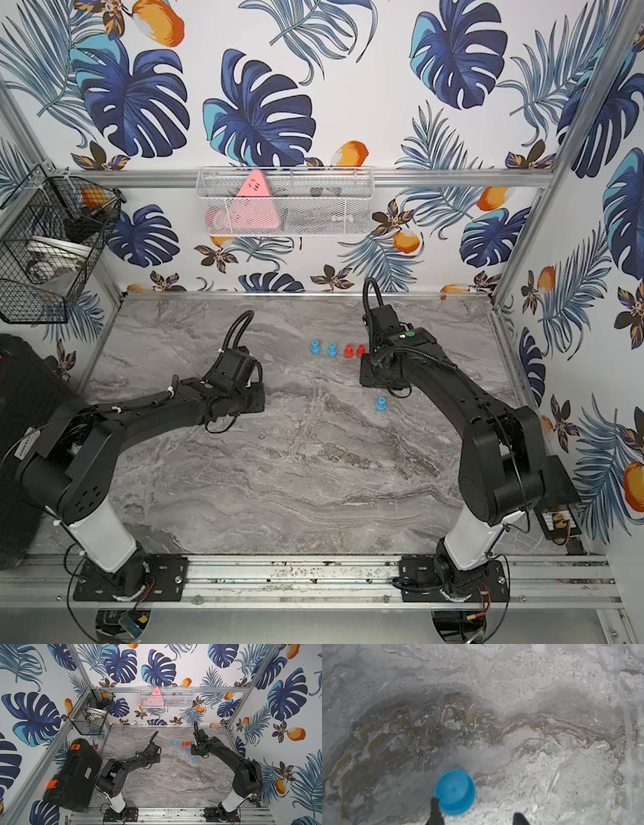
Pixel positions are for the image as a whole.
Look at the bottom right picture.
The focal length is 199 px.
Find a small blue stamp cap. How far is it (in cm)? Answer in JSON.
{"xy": [455, 792], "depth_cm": 12.9}
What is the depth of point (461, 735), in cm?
13.8
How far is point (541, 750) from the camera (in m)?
0.149
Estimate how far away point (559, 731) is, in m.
0.153
